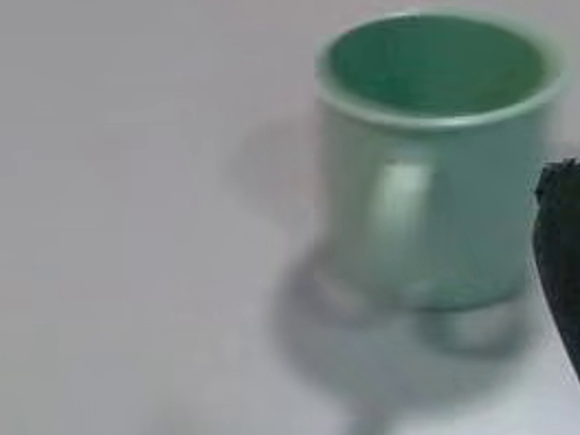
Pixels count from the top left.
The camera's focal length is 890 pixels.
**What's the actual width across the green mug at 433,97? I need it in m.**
About 0.072 m

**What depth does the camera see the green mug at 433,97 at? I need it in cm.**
About 32.3 cm

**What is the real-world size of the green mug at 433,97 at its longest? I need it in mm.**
About 103 mm

